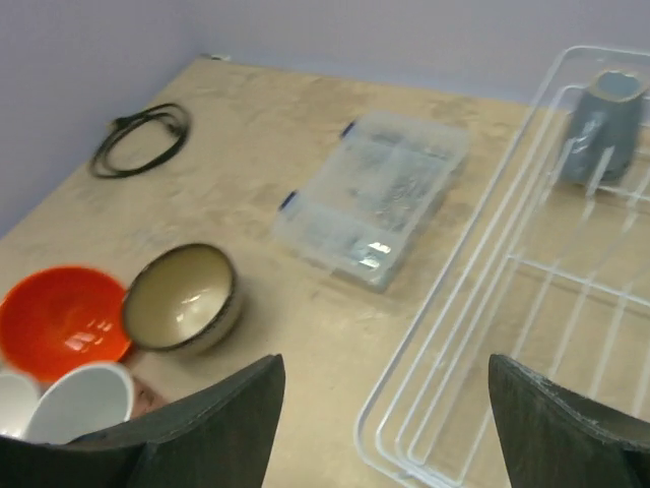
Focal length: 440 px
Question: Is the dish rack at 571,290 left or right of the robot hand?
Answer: Right

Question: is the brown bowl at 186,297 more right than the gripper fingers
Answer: No

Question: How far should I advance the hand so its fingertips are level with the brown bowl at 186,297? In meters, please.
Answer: 0.223 meters

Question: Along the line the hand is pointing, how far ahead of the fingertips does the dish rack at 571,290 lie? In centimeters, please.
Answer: 18.4 centimeters

